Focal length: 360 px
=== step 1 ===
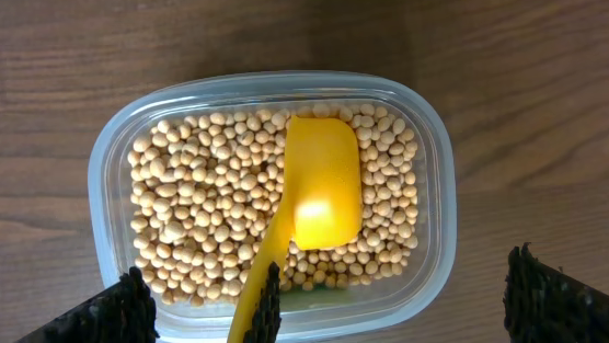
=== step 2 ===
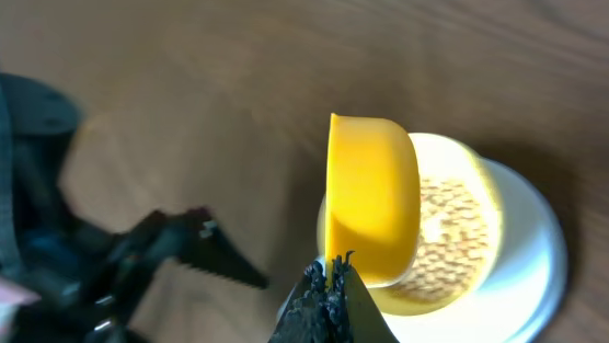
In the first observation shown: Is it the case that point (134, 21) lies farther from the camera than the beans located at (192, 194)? Yep
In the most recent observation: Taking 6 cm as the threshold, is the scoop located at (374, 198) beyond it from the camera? Yep
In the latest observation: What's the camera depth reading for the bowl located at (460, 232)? Roughly 23.0 cm.
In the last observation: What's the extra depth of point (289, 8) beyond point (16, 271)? 32.0 cm, approximately.
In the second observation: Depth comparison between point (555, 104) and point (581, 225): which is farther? That's point (555, 104).
